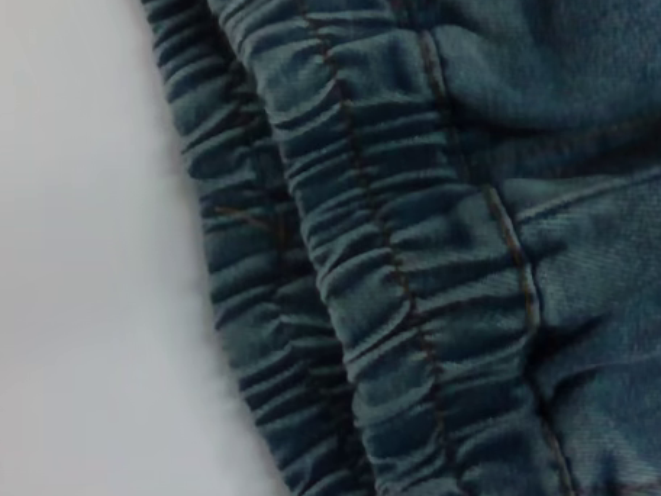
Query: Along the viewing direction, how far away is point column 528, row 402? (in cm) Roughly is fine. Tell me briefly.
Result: Along the camera's viewing axis, point column 528, row 402 is 21 centimetres out.
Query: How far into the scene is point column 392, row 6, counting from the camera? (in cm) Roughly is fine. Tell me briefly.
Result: The estimated depth of point column 392, row 6 from the camera is 22 centimetres.
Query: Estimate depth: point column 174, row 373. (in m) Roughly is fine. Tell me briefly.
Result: Relative to the camera, point column 174, row 373 sits at a depth of 0.22 metres.
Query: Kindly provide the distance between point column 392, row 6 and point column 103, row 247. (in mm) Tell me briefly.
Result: The estimated distance from point column 103, row 247 to point column 392, row 6 is 94 millimetres.
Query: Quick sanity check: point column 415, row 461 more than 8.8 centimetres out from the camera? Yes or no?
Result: Yes
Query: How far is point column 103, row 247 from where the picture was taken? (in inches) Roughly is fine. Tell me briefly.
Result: Seen from the camera, point column 103, row 247 lies at a depth of 9 inches.
